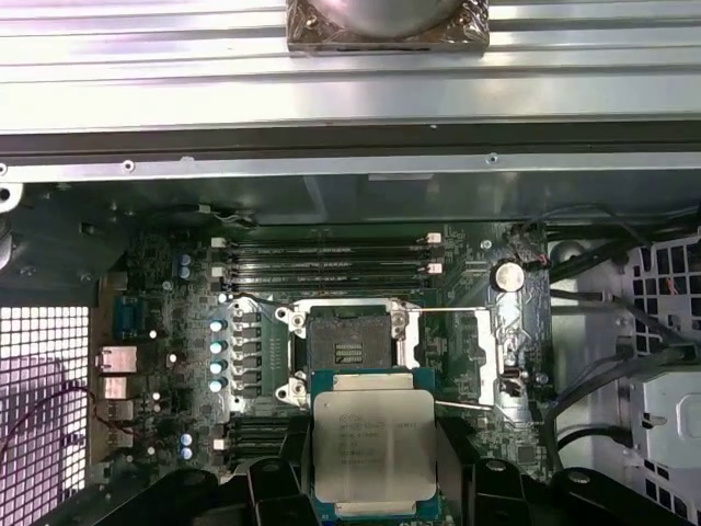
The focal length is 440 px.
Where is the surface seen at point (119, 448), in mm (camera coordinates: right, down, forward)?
(-155, 123, 292)

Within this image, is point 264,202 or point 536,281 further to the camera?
point 536,281

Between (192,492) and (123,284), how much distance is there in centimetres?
22.0

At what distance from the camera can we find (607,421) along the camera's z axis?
0.311 m

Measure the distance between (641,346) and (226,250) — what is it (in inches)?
11.76

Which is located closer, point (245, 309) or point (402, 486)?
point (402, 486)

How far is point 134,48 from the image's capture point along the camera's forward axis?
0.345m

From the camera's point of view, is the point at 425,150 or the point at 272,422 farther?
the point at 272,422

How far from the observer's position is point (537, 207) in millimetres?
272

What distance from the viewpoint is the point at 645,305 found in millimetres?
297

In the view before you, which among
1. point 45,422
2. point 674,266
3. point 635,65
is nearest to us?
point 45,422

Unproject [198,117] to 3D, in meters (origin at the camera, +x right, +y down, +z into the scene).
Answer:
(-0.116, -0.117, 0.338)

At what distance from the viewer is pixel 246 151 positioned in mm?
164

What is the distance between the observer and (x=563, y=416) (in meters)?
0.312

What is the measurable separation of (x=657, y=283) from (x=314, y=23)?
31.3cm

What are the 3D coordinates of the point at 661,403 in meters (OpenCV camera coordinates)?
(0.160, 0.069, 0.220)

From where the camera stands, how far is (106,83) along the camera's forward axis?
341 millimetres

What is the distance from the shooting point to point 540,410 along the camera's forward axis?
0.985 ft

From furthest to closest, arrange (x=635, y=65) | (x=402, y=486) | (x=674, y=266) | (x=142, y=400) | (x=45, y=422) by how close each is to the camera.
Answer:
1. (x=635, y=65)
2. (x=142, y=400)
3. (x=674, y=266)
4. (x=45, y=422)
5. (x=402, y=486)

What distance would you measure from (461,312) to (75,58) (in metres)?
0.360

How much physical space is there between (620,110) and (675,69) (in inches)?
2.10

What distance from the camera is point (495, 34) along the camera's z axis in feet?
1.113

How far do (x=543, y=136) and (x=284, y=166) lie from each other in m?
0.098
